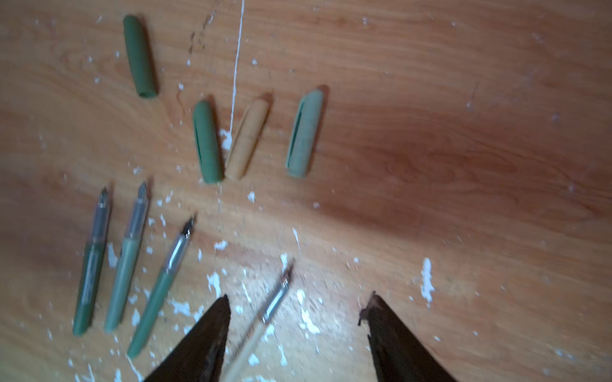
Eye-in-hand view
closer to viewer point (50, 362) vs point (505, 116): Point (505, 116)
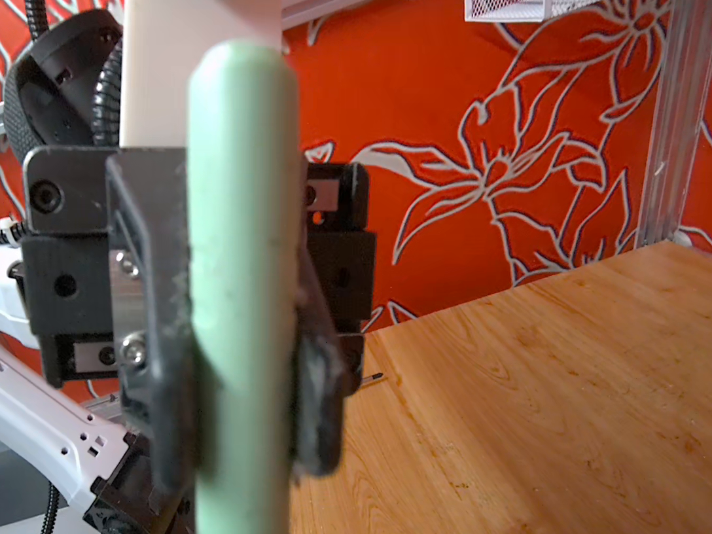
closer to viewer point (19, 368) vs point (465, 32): Point (19, 368)
